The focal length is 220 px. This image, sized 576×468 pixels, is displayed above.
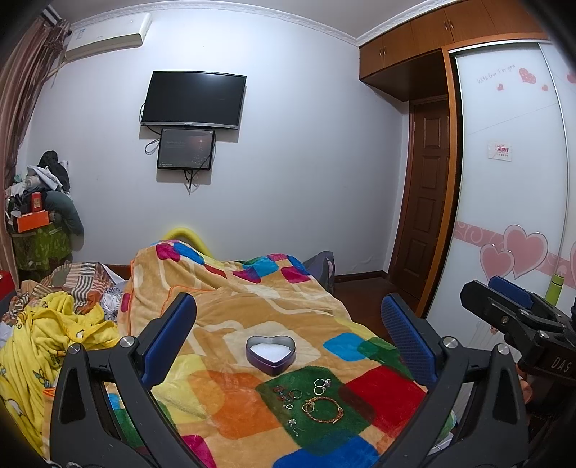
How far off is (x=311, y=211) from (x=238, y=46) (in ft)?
5.101

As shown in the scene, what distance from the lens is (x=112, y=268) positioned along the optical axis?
0.860 m

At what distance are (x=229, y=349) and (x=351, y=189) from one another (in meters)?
1.799

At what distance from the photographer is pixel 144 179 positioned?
1.318 meters

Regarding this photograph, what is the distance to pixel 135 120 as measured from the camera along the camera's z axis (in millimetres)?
1171

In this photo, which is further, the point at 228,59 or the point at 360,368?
the point at 228,59

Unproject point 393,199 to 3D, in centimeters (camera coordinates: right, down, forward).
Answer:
(112.1, -34.9, 217.1)

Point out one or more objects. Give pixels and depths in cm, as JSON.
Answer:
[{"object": "open heart-shaped tin", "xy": [271, 355], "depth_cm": 38.8}, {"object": "blanket", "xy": [230, 310], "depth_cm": 52.3}]

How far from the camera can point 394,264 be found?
220.5cm

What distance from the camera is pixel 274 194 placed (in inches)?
66.98

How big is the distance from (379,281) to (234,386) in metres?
2.249

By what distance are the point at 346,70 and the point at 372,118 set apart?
550 mm

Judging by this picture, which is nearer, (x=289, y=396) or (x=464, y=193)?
(x=289, y=396)

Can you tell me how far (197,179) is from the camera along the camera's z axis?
1.469 meters

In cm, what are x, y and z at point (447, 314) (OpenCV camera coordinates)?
(94.5, 49.0, 100.2)

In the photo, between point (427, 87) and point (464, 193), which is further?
point (427, 87)

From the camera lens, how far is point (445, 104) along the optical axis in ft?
4.742

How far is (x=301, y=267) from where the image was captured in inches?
40.34
